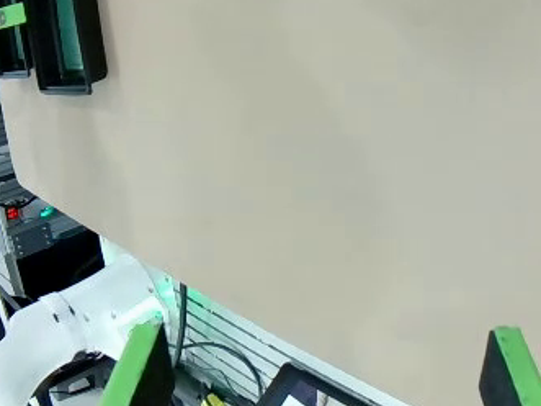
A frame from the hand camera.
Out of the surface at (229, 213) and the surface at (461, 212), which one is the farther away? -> The surface at (229, 213) is more distant.
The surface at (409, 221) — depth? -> The camera is 36.3 centimetres from the surface at (409, 221).
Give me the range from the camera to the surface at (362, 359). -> It's 44.0 centimetres away.
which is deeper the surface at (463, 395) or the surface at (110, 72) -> The surface at (110, 72) lies farther out.
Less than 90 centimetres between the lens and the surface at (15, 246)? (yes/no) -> no
